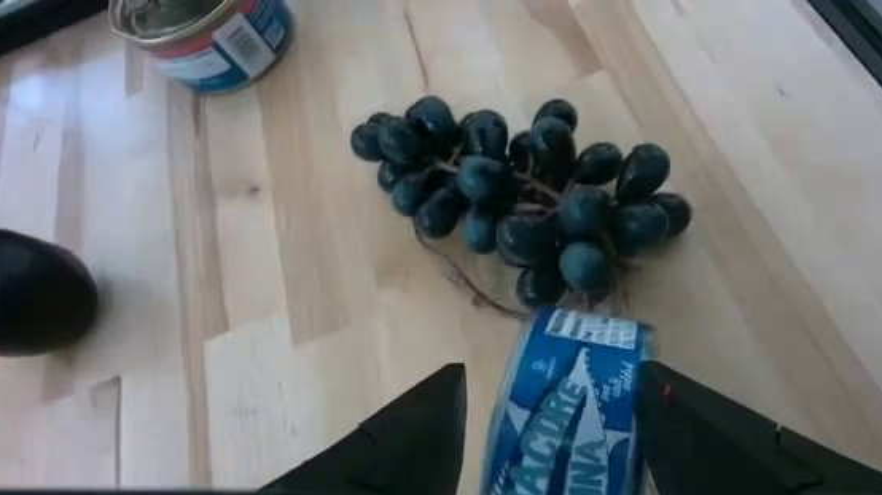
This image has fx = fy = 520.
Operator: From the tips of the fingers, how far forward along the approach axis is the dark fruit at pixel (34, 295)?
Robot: About 11 centimeters.
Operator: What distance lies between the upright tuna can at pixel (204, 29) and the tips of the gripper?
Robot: About 28 centimeters.
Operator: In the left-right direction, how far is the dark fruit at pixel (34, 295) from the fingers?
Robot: 22 centimeters to the left.
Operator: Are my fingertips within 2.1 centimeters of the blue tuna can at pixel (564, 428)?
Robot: Yes.
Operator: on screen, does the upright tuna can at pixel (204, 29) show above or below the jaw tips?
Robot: Above.
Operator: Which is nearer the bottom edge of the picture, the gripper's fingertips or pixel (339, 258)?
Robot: The gripper's fingertips.
